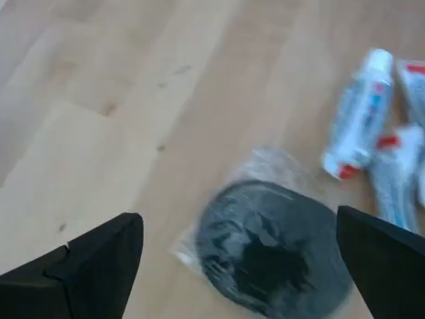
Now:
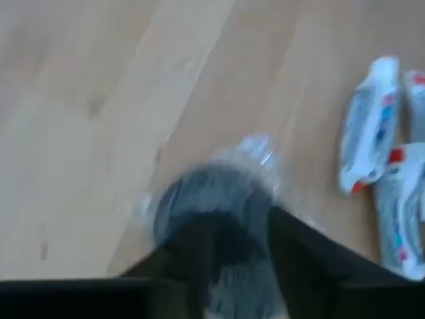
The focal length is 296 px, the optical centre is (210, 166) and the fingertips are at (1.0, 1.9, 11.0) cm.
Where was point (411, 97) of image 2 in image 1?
[406, 86]
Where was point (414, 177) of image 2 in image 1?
[409, 160]
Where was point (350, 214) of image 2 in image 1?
[348, 199]
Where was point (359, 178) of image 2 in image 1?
[346, 161]
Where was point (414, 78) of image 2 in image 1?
[407, 68]
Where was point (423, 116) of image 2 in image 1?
[418, 103]
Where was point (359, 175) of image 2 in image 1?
[345, 159]
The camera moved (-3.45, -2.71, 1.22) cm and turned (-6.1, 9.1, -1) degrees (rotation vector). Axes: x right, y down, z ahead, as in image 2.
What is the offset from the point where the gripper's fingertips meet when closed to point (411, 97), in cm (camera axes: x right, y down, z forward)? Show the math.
Match in image 1: (406, 86)
Lens distortion: small
Without the rotation = (406, 86) rotated by (6.1, -9.1, 1) degrees = (351, 63)
Shift in x = 351 - 411 = -60 px
Pixels from centre = 351 - 210 = 141 px
Depth = (focal length * move right - pixels from centre * move ahead) / shift = (296 * (-3.45) - 141 * 1.22) / (-60) = (-1021.2 - 172.02) / (-60) = -1193.22 / (-60) = 19.9 cm
Right of the camera ~ 13.7 cm
Down from the camera ~ -4.7 cm
From the fingertips = (right, down, depth) - fingertips = (13.7, -4.7, 19.9) - (1.0, 1.9, 11.0) = (12.7, -6.6, 8.9) cm
Between the fingers? no
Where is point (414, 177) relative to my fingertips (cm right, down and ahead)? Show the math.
Match in image 1: (409, 160)
Lens distortion: small
Without the rotation = (409, 160) rotated by (6.1, -9.1, 1) degrees = (348, 133)
Shift in x = 348 - 414 = -66 px
Pixels from centre = 348 - 210 = 138 px
Depth = (focal length * move right - pixels from centre * move ahead) / shift = (296 * (-3.45) - 138 * 1.22) / (-66) = (-1021.2 - 168.36) / (-66) = -1189.56 / (-66) = 18.0 cm
Right of the camera = (x - centre x) * depth / focal length = (414 - 210) * 18.0 / 296 = 12.4 cm
Down from the camera = (y - centre y) * depth / focal length = (177 - 166) * 18.0 / 296 = 0.7 cm
From the fingertips = (right, down, depth) - fingertips = (12.4, 0.7, 18.0) - (1.0, 1.9, 11.0) = (11.4, -1.2, 7.0) cm
Between the fingers? no
